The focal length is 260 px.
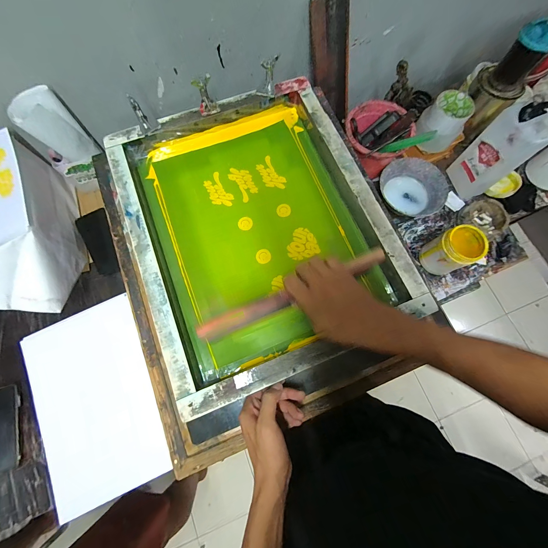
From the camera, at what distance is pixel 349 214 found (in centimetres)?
48.1

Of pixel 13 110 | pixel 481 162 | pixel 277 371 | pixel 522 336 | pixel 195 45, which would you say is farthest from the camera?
pixel 522 336

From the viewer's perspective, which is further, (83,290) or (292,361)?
(83,290)

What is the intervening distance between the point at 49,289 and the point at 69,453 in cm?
31.6

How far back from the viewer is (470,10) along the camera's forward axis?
0.724 metres

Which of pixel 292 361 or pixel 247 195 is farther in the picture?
pixel 247 195

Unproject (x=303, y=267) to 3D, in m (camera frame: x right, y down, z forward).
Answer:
(0.040, -0.009, 0.357)

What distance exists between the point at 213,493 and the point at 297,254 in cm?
127.7

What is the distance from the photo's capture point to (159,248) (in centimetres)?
45.5

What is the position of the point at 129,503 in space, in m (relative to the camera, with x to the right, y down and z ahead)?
(-0.379, 0.603, 0.678)

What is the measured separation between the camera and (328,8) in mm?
518

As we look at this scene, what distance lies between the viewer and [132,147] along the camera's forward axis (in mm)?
485

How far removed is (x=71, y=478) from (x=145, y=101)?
775mm

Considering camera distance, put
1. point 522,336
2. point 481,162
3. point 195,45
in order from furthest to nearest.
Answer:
point 522,336 → point 481,162 → point 195,45

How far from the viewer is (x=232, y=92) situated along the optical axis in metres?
0.624

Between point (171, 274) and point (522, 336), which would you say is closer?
point (171, 274)

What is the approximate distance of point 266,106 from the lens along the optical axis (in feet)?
1.685

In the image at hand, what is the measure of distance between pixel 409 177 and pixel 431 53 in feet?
1.659

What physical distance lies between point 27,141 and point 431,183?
36.24 inches

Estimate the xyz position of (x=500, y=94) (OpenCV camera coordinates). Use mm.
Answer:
(531, -422, 610)

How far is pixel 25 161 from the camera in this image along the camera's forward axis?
1.723ft

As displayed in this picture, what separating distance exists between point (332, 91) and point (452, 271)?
0.519m

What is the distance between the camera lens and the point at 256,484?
315mm
